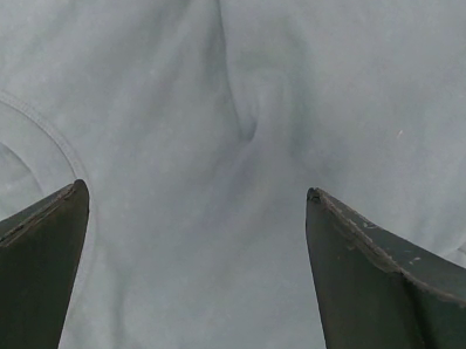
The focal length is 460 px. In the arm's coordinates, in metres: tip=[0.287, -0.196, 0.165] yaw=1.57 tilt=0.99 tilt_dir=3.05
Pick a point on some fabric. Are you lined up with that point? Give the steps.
Fabric: pixel (208, 39)
Going straight down, the gripper lands at: (174, 191)
Gap right in the picture: about 0.020 m
Gap up in the picture: about 0.102 m
Picture right, in the arm's axes = (cos(yaw), sin(yaw)) = (cos(1.57), sin(1.57)) = (0.001, 1.000)
Picture up, in the arm's axes = (-sin(yaw), cos(yaw)) = (-1.000, 0.001)
Move = gap right * picture right + gap up * picture up = 0.020 * (0.001, 1.000) + 0.102 * (-1.000, 0.001) = (-0.102, 0.020) m
Goal = tip + move = (0.287, -0.196) + (-0.102, 0.020) = (0.185, -0.176) m
Distance to move = sqrt((-0.102)^2 + 0.020^2) = 0.104 m
Lined up (within 0.02 m)? 0.104 >= 0.02, so no
